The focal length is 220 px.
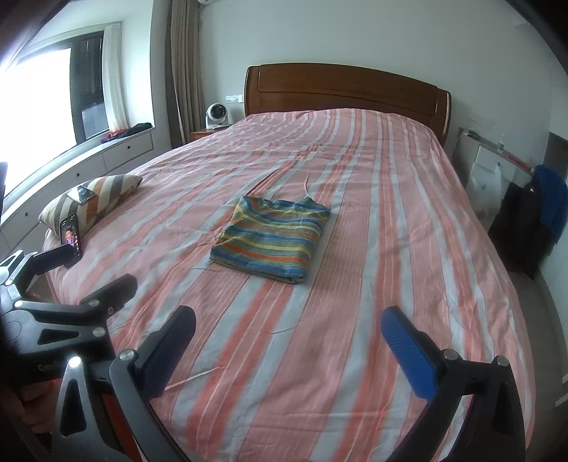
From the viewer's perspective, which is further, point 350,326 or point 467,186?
point 467,186

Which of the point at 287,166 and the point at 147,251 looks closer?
the point at 147,251

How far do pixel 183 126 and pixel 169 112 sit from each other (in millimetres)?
255

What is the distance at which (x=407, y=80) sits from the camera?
3.951ft

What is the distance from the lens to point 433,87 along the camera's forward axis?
114.6cm

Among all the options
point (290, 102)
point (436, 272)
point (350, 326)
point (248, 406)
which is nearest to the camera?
point (248, 406)

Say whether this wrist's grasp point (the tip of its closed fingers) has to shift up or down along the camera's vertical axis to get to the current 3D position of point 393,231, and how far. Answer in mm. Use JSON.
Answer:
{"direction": "up", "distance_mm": 62}

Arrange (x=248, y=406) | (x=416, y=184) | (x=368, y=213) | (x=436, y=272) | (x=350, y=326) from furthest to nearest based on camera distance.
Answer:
(x=416, y=184) → (x=368, y=213) → (x=436, y=272) → (x=350, y=326) → (x=248, y=406)

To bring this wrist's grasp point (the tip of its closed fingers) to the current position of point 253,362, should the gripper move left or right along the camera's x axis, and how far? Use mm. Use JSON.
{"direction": "left", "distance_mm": 45}

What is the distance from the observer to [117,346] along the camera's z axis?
24.8cm

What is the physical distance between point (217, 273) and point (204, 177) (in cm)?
47.4

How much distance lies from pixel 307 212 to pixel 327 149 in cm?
67.3

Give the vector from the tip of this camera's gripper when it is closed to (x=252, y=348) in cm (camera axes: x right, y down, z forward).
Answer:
(-4.7, 10.8, 14.4)

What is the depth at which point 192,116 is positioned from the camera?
197.9cm

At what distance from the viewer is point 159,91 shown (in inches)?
63.36

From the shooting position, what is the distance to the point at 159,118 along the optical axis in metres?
1.745

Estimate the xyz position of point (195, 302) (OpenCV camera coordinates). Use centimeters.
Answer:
(-14.8, 9.7, 32.7)

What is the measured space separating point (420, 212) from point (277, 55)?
1.947 meters

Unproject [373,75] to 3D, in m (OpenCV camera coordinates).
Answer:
(0.694, -1.330, 1.286)

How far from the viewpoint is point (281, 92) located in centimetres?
159.7

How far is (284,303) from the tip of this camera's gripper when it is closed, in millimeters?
215

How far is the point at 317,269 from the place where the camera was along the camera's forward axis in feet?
1.298

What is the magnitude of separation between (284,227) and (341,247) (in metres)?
0.132

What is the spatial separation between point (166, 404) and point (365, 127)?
5.302ft

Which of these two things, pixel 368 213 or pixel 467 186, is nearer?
pixel 368 213

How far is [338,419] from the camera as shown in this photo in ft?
0.650

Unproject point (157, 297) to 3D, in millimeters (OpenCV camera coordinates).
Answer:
(-225, 96, 328)
